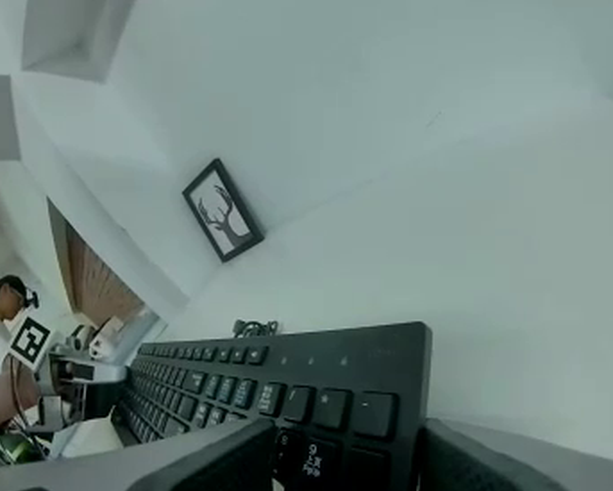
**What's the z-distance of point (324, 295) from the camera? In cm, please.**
23.6

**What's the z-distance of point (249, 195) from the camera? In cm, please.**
58.8

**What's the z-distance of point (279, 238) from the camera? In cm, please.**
50.6

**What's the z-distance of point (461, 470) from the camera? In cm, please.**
5.5

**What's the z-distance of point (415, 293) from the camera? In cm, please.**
16.3

